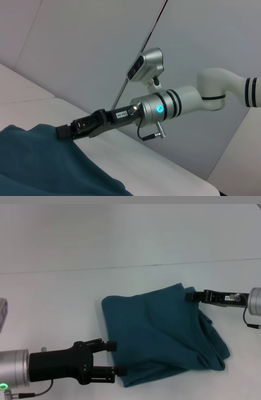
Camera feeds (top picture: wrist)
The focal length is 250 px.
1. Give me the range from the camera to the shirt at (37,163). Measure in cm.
39.6 centimetres
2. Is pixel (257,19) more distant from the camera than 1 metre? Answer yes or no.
No
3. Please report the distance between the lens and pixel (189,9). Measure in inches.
28.7 inches
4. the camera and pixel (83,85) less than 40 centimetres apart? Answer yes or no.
No
